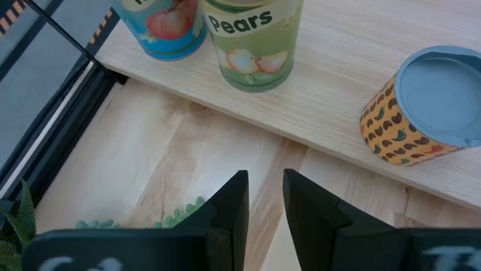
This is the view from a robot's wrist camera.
To land the fingertips on the pepper-print can seen at 422,116, translate the gripper 96 millimeters right, 19 millimeters up and 43 millimeters forward.
The approach depth from the fingertips to the plant seen at 13,243 is about 32 millimeters.
To bring the tool in line with the plant seen at 13,243, nudge it left.
